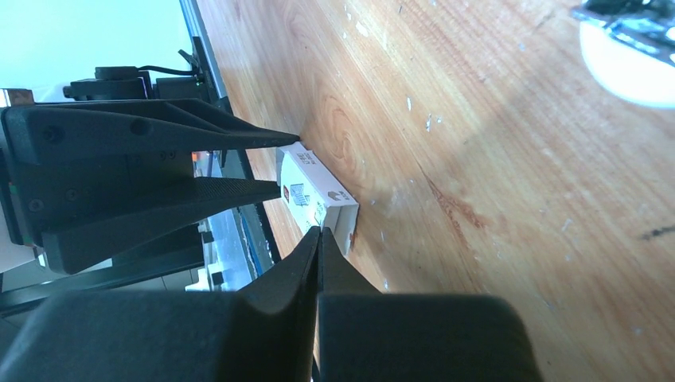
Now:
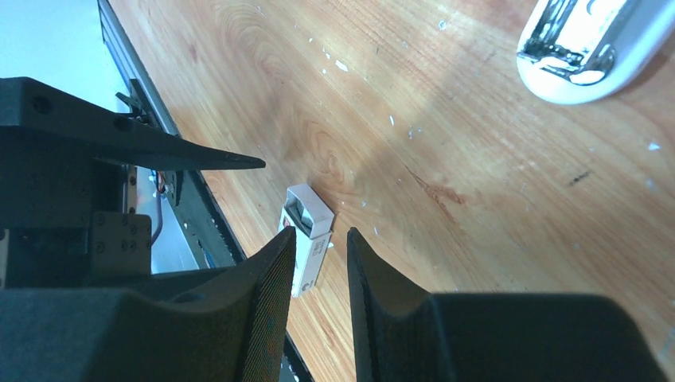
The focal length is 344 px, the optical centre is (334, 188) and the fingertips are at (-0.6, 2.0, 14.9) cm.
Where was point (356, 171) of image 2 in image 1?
[367, 161]
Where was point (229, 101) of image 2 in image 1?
[263, 65]
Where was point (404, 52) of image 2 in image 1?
[431, 12]
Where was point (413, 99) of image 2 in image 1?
[435, 77]
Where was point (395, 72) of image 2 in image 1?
[417, 39]
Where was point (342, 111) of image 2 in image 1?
[359, 86]
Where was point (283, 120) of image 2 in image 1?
[305, 90]
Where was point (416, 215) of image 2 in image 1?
[426, 228]
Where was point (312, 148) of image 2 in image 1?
[329, 127]
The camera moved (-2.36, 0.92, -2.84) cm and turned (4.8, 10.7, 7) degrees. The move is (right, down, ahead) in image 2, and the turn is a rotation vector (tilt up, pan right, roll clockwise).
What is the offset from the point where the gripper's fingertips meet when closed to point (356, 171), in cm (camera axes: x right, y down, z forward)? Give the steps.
In image 1: (367, 161)
Lens distortion: small
Without the rotation = (367, 161) rotated by (-4.8, -10.7, -7) degrees = (301, 190)
Disparity in x = 301 - 356 = -55 px
Pixels from centre = 301 - 334 = -33 px
Depth = (focal length * move right - pixels from centre * move ahead) / disparity = (344 * (-2.36) - (-33) * (-2.84)) / (-55) = (-811.84 - 93.72) / (-55) = -905.56 / (-55) = 16.5 cm
Right of the camera = (x - centre x) * depth / focal length = (356 - 334) * 16.5 / 344 = 1.1 cm
Down from the camera = (y - centre y) * depth / focal length = (171 - 188) * 16.5 / 344 = -0.8 cm
Offset = (right, down, depth) - fingertips = (1.1, -0.8, 16.5) - (-0.6, 2.0, 14.9) = (1.7, -2.8, 1.6) cm
If I closed now, would that point be between the fingertips? no
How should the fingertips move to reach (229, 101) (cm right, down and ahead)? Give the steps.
In image 1: (263, 65)
Lens distortion: small
Without the rotation = (263, 65) rotated by (-4.8, -10.7, -7) degrees = (182, 104)
Disparity in x = 182 - 229 = -47 px
Pixels from centre = 182 - 334 = -152 px
Depth = (focal length * move right - pixels from centre * move ahead) / disparity = (344 * (-2.36) - (-152) * (-2.84)) / (-47) = (-811.84 - 431.68) / (-47) = -1243.52 / (-47) = 26.5 cm
Right of the camera = (x - centre x) * depth / focal length = (229 - 334) * 26.5 / 344 = -8.1 cm
Down from the camera = (y - centre y) * depth / focal length = (101 - 188) * 26.5 / 344 = -6.7 cm
Offset = (right, down, depth) - fingertips = (-8.1, -6.7, 26.5) - (-0.6, 2.0, 14.9) = (-7.5, -8.7, 11.6) cm
If I closed now, would that point be between the fingertips? no
